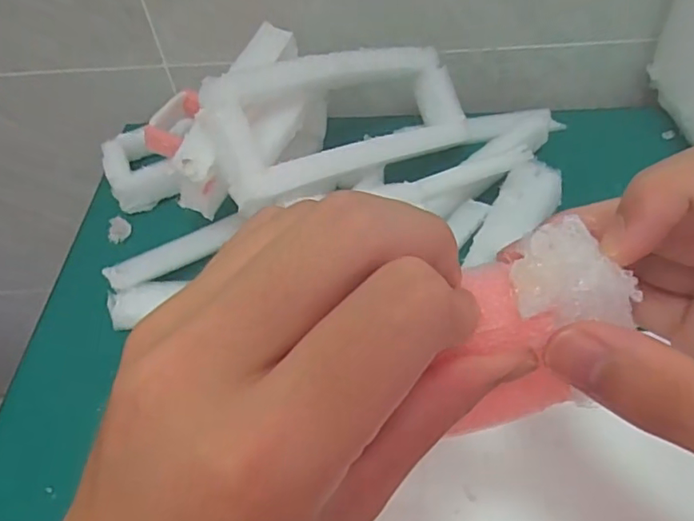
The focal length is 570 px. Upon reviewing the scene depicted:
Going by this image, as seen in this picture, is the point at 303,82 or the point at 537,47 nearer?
the point at 303,82

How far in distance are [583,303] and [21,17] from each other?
0.636 m

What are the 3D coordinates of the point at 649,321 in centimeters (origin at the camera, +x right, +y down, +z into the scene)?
(10.1, 2.0, 18.8)

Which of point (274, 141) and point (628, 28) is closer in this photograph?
point (274, 141)

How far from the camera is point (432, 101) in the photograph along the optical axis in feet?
1.764

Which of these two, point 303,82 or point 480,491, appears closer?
point 480,491

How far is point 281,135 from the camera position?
1.464 feet

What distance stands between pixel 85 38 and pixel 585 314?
0.612 meters

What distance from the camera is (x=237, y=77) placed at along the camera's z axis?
0.417m

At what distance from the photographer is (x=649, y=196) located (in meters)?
0.132

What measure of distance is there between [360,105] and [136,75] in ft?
0.817

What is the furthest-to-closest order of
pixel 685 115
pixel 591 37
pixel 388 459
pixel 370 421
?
pixel 591 37
pixel 685 115
pixel 388 459
pixel 370 421

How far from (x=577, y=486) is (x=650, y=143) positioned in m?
0.371

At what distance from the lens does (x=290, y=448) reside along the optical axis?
0.091 metres

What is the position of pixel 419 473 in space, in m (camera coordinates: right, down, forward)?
(0.046, 0.135, 0.359)

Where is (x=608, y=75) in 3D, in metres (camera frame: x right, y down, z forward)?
(0.283, -0.200, 0.612)

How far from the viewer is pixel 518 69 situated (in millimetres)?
607

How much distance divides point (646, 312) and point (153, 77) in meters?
0.577

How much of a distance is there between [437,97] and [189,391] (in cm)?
48.6

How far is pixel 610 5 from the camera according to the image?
561mm

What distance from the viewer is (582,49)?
59.2cm

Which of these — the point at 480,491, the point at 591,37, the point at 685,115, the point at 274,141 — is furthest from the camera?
the point at 591,37

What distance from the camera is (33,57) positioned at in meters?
0.606
